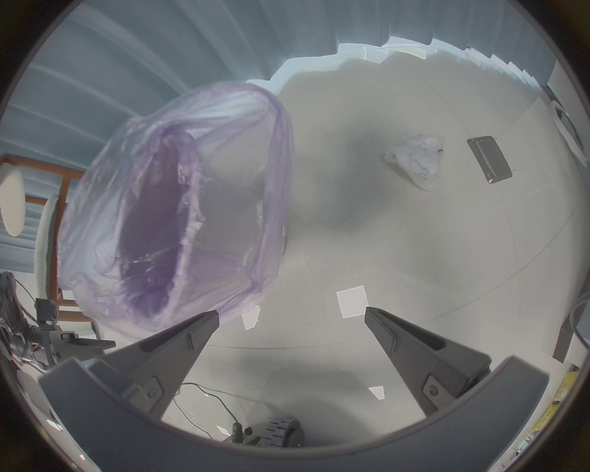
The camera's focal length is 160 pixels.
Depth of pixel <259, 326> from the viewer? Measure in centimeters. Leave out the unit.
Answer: 33.3
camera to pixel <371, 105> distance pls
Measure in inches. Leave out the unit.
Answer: 11.8
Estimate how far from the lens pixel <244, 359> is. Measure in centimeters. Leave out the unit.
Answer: 33.7
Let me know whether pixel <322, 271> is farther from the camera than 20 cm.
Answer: Yes.
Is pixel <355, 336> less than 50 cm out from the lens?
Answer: Yes.
